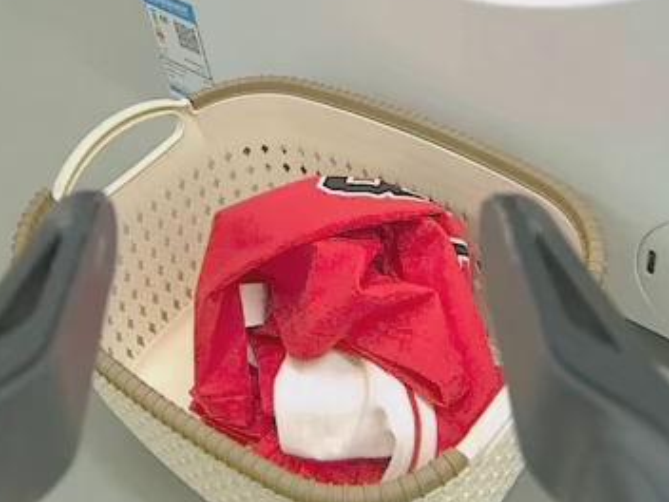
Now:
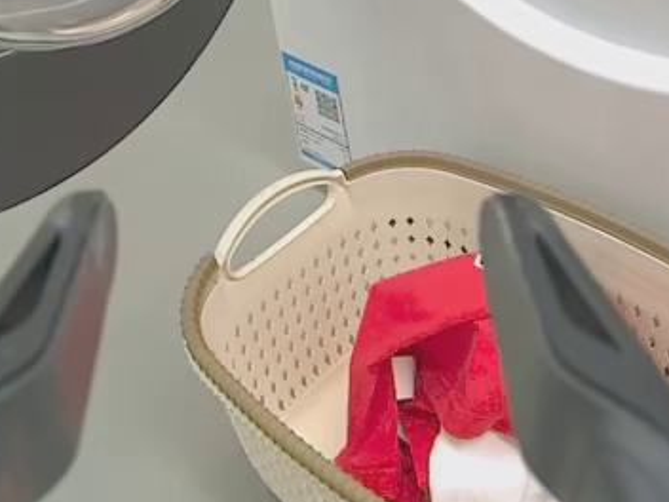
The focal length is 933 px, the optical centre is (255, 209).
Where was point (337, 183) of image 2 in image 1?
[184, 112]
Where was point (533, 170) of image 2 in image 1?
[379, 90]
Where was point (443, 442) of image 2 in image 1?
[289, 366]
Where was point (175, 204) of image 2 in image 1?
[44, 147]
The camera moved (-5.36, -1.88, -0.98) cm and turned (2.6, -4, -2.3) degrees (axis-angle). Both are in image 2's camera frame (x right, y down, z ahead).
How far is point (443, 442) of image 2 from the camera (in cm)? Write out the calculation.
Same point in image 1: (289, 366)
Lens distortion: small
Corrected for the turn = (289, 366) rotated by (-2.6, 4, 2.3) degrees = (348, 413)
Parallax in x = 348 - 443 = -95 px
Pixels from centre = 348 - 255 = 93 px
Depth = (focal length * move right - pixels from centre * move ahead) / parallax = (933 * (-5.36) - 93 * (-0.98)) / (-95) = (-5000.88 - (-91.14)) / (-95) = -4909.74 / (-95) = 51.7 cm
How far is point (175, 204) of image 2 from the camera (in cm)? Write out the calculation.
Same point in image 1: (44, 147)
Lens distortion: small
Corrected for the turn = (44, 147) rotated by (-2.6, 4, 2.3) degrees = (114, 183)
Parallax in x = 114 - 175 = -61 px
Pixels from centre = 114 - 255 = -141 px
Depth = (focal length * move right - pixels from centre * move ahead) / parallax = (933 * (-5.36) - (-141) * (-0.98)) / (-61) = (-5000.88 - 138.18) / (-61) = -5139.06 / (-61) = 84.2 cm
